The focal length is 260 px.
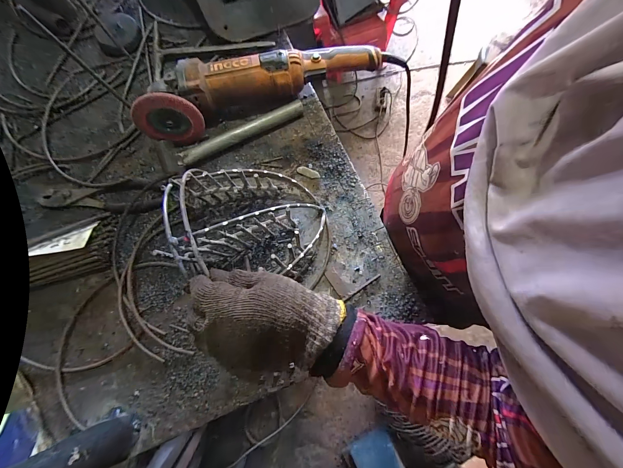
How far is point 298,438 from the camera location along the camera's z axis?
3.712ft

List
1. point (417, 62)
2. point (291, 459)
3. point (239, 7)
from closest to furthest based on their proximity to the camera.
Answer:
point (239, 7) < point (291, 459) < point (417, 62)

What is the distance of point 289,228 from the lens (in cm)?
39.8

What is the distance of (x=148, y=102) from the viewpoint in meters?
0.363

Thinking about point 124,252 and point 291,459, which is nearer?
point 124,252

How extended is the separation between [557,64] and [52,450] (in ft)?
1.665

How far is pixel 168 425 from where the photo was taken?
0.339 m

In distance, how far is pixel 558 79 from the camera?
0.495 feet

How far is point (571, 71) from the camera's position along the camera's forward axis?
0.147m

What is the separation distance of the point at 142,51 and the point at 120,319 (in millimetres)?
463

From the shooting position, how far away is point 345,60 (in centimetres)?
42.6

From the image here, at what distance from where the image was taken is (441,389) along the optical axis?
238mm

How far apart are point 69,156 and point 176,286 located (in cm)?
29.1

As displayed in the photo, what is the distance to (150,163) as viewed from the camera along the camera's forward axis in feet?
1.447

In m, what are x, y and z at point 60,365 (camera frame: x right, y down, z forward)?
(-0.345, 0.181, 0.361)

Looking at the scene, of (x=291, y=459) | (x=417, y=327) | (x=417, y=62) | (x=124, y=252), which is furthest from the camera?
(x=417, y=62)

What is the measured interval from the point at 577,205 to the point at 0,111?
0.767 m

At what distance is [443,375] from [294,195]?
29.9 centimetres

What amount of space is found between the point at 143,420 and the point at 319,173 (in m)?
0.419

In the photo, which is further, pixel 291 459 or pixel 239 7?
pixel 291 459

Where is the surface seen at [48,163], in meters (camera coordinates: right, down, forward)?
(-0.431, -0.116, 0.431)

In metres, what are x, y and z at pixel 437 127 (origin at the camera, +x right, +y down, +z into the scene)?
(0.140, -0.117, 0.291)

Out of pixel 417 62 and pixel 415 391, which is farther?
pixel 417 62
